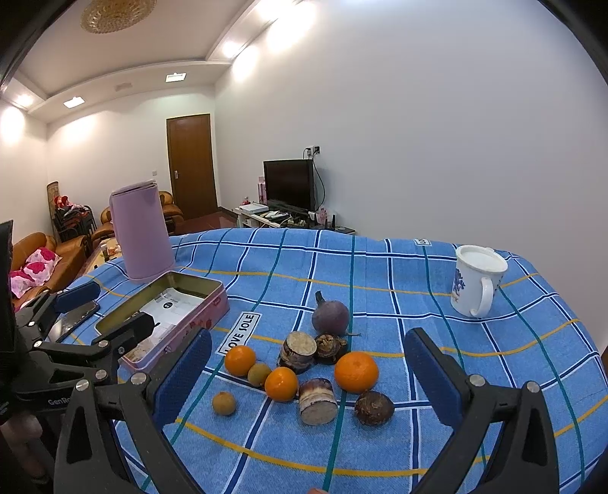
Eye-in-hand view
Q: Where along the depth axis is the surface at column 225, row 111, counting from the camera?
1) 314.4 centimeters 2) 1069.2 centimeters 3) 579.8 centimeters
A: 1) 314.4 centimeters
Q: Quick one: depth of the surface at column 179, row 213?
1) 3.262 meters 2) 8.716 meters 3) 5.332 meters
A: 1) 3.262 meters
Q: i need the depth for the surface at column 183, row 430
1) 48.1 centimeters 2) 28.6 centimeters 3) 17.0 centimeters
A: 3) 17.0 centimeters
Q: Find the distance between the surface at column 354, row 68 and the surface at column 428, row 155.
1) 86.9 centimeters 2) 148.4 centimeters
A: 1) 86.9 centimeters
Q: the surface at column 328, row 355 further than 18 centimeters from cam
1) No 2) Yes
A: 2) Yes
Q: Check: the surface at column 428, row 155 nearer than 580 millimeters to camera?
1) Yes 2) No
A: 2) No
